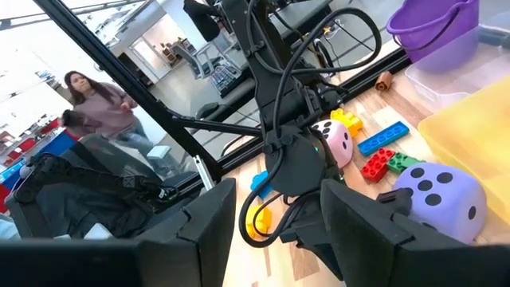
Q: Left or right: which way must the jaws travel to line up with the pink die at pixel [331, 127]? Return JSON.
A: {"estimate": "right"}
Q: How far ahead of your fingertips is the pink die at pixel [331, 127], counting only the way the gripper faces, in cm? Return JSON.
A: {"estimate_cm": 41.3}
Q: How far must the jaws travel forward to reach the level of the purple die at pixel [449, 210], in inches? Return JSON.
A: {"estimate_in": 6.0}
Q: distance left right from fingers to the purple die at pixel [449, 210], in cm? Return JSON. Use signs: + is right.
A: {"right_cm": 20.9}
